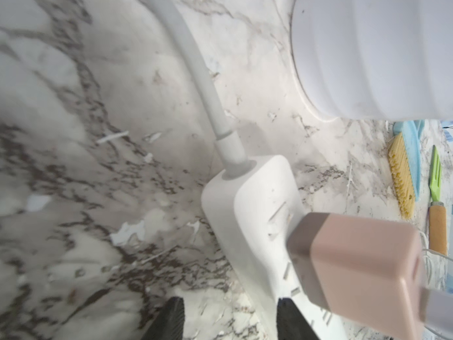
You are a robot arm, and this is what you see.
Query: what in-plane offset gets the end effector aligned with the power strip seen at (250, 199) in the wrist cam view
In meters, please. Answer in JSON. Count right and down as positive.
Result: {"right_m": 0.008, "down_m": -0.045}
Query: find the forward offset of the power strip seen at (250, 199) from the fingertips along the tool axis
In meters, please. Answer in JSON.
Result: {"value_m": 0.009}
